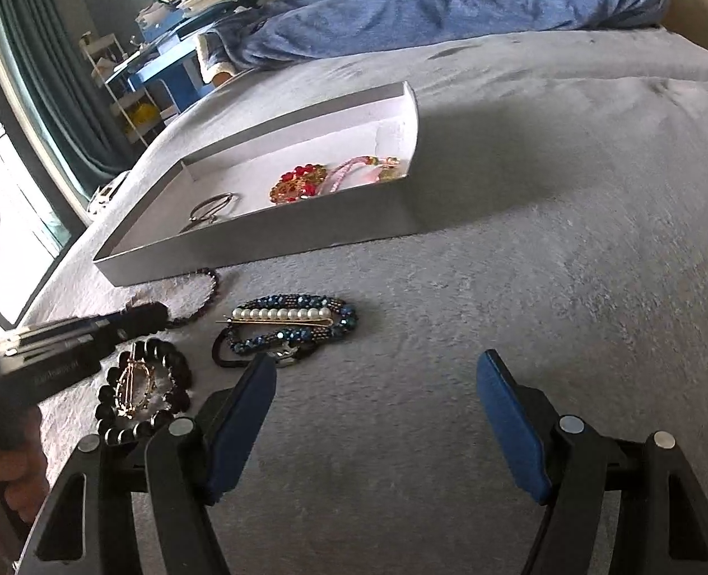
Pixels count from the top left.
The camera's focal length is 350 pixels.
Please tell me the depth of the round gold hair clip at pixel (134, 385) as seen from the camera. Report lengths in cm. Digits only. 17.9
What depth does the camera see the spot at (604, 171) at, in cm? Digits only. 17.1
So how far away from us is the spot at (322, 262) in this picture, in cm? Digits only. 19.9
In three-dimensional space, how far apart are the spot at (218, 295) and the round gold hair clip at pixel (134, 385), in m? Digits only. 0.083
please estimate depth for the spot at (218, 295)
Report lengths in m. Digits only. 0.213
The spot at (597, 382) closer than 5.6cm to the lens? No.
